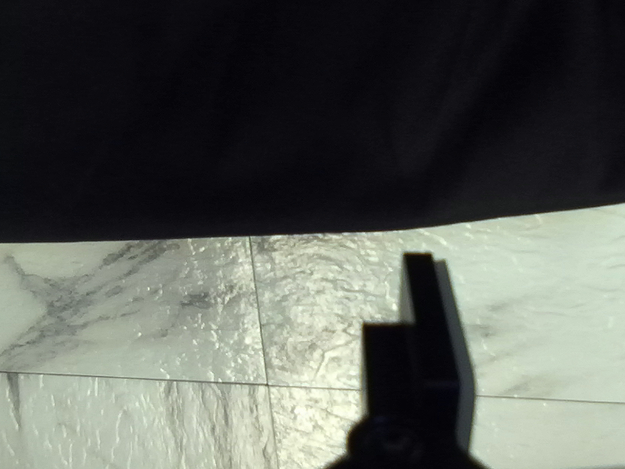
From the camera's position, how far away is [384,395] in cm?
11.4

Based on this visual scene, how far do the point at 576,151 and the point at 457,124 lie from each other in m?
0.039

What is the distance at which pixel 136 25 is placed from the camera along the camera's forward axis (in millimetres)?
308

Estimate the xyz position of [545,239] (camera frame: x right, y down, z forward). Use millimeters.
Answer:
(79, 2, 274)

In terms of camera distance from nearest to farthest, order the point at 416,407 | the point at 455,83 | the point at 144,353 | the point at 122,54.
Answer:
the point at 416,407 → the point at 455,83 → the point at 122,54 → the point at 144,353

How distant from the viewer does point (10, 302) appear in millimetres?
364

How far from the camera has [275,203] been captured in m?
0.300

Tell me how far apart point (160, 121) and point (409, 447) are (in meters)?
0.233

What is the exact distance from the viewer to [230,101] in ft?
0.978

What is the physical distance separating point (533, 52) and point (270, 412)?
0.172 metres

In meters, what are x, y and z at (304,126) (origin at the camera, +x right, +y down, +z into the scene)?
(-0.003, -0.038, 0.289)

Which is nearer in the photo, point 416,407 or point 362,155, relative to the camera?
point 416,407

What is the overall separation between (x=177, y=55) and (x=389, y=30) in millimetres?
81

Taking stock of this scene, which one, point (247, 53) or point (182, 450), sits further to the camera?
point (182, 450)

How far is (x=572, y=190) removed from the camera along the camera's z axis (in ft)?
0.857

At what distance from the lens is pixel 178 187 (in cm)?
31.4

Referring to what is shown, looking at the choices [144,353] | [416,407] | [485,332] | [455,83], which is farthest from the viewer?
[144,353]

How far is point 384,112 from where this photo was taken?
277mm

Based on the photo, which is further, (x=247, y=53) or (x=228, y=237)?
(x=228, y=237)

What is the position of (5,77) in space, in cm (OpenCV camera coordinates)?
(-12.3, -6.2, 33.4)

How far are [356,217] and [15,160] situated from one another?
14.8cm

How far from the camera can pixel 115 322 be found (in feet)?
1.136

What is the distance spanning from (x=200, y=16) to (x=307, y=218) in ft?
0.267
